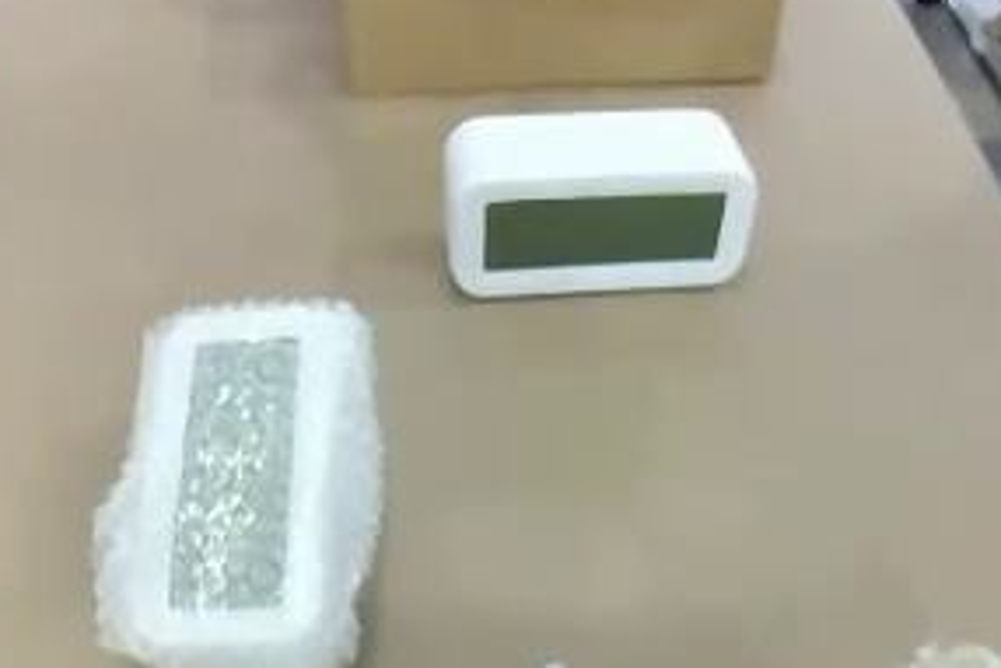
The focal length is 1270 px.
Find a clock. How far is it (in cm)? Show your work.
Location: (568, 201)
Edge pixels: (445, 208), (752, 197)
Size in the image = √((752 - 445)² + (208 - 197)²) = 307 px
Physical size ≈ 13.7 cm
Distance = focal length · physical size / size in the image = 1270 · 13.7 / 307 = 56.7 cm
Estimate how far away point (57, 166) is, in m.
0.64
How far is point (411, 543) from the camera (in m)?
0.50
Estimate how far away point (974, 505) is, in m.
0.52
